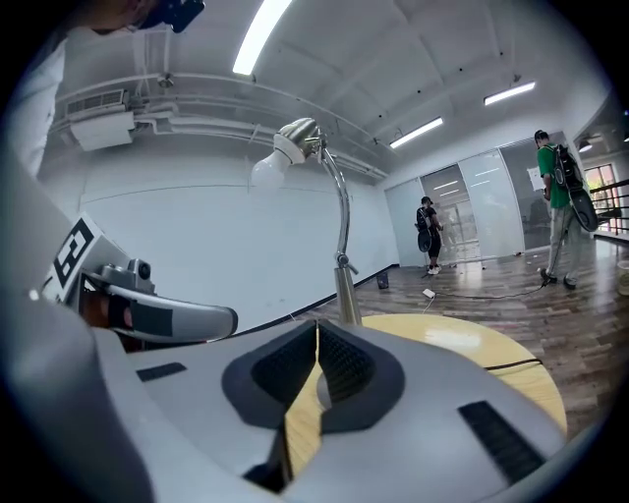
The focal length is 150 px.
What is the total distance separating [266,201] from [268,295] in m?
1.51

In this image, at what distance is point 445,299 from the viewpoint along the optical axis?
1.57 metres

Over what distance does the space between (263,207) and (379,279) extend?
2507 mm

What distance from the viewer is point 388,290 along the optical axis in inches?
99.84

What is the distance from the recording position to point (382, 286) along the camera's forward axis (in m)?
2.72

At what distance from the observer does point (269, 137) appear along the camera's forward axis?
79.21 inches

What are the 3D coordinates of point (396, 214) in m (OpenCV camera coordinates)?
(2.476, -1.028, 4.139)

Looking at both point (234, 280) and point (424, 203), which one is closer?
point (234, 280)

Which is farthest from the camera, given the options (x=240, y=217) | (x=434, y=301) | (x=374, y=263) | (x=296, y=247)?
(x=374, y=263)

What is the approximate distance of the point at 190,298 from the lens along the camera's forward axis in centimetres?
151.3

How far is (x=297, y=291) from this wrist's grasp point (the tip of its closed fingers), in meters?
2.42

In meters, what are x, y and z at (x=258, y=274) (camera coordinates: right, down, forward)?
(-0.836, 0.391, 2.106)

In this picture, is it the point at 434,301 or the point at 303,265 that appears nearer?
the point at 434,301

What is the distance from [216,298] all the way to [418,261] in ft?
15.55

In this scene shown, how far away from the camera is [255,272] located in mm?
2077

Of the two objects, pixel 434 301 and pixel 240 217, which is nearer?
pixel 434 301

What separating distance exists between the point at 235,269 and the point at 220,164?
1.71 metres

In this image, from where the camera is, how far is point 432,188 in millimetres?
3191

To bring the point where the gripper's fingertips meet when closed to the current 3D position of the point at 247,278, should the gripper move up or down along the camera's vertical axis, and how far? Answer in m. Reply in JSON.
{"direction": "down", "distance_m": 0.381}

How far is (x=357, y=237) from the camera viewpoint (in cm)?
353.7

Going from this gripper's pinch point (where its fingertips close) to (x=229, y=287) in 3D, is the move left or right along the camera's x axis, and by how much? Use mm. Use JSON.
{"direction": "left", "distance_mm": 1171}

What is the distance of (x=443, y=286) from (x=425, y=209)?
5.520 feet

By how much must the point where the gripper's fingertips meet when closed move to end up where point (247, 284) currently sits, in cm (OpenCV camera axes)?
(-96.8, 46.4, 187.6)

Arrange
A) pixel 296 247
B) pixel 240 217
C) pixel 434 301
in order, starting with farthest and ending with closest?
1. pixel 296 247
2. pixel 240 217
3. pixel 434 301

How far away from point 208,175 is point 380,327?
2.72 meters

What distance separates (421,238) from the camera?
109.93 inches

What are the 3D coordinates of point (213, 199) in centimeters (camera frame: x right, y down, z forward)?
(-149.5, -71.4, 188.0)
